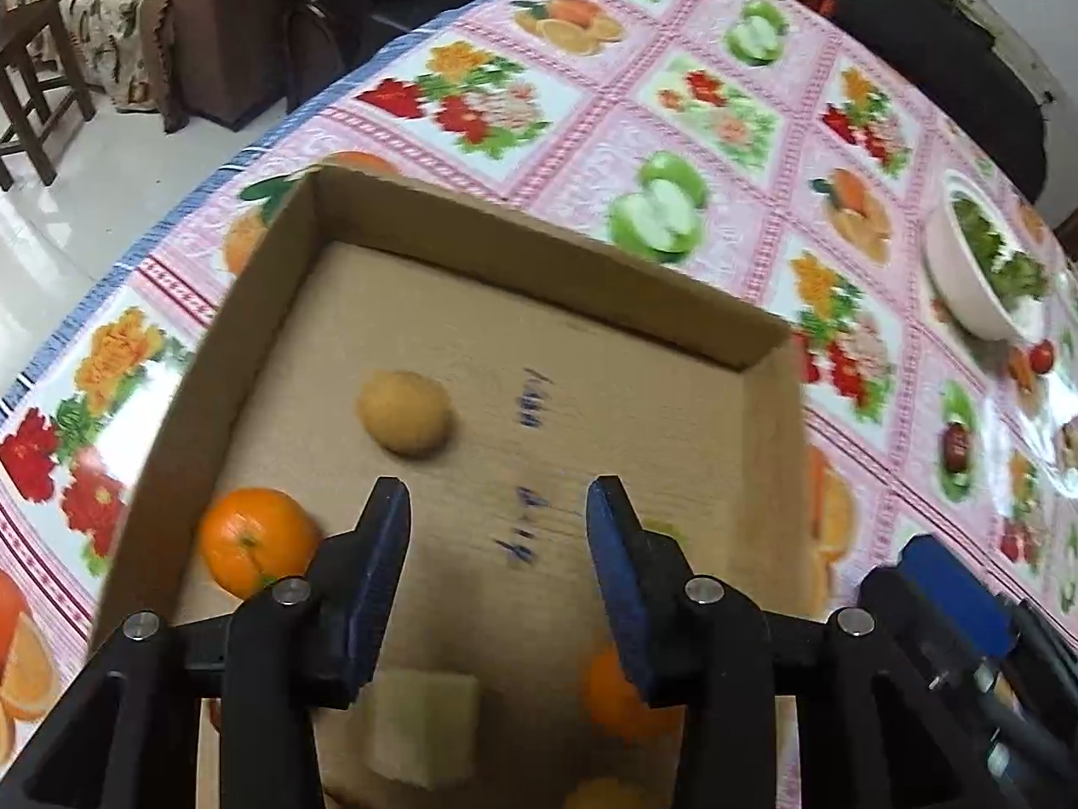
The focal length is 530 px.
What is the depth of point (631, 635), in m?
0.077
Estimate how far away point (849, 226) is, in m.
0.292
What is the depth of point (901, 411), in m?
0.235
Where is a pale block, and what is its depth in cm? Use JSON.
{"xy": [429, 730], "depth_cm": 11.1}
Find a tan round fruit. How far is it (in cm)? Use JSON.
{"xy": [406, 410], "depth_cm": 16.2}
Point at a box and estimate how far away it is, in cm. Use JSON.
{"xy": [539, 282], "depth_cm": 20.5}
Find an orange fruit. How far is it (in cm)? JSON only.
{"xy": [620, 695], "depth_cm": 12.6}
